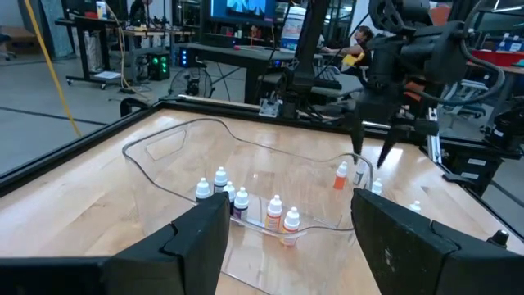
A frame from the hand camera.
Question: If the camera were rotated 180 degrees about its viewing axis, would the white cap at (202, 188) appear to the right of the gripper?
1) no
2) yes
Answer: 2

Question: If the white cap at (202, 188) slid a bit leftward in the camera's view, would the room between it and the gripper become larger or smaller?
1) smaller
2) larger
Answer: 2

